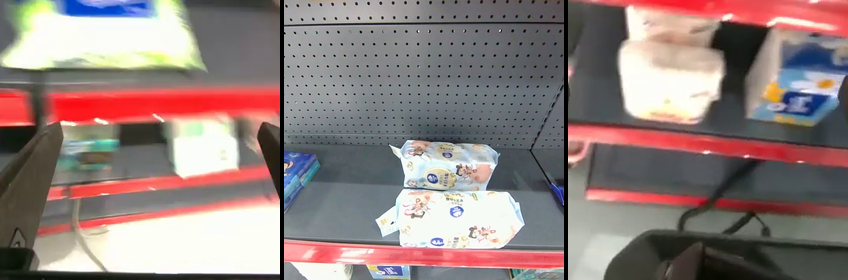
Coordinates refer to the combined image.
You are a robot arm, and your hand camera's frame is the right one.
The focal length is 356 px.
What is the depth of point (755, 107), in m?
0.654
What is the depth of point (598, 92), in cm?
71.1
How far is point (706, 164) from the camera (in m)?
1.058
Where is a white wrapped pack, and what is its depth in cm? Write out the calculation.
Position in the image: (671, 79)
Edge pixels: (621, 77), (719, 88)
Apparent size = sqrt((719 - 621)^2 + (88 - 77)^2) = 99 px
Actual size: about 16.2 cm
Distance from the camera = focal length * actual size / apparent size = 356 * 16.2 / 99 = 58.3 cm
